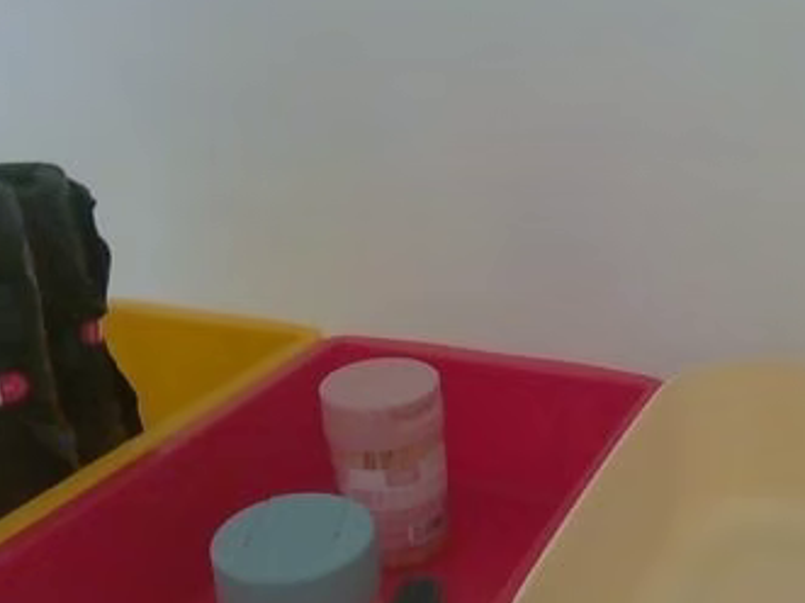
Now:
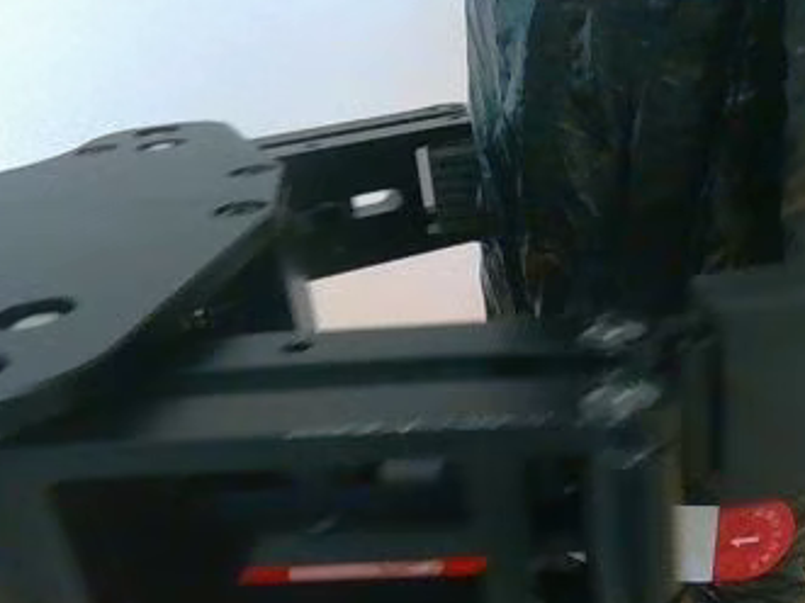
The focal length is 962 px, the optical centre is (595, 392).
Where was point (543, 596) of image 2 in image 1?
moved
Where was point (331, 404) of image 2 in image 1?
moved
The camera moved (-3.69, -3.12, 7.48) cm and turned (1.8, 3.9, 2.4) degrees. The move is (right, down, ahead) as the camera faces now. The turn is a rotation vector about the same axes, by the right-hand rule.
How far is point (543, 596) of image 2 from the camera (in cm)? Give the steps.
In image 1: it moved, so can't triangulate
Estimated depth: about 7.8 cm
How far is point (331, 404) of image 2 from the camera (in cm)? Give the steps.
In image 1: it moved, so can't triangulate
Estimated depth: about 6.4 cm
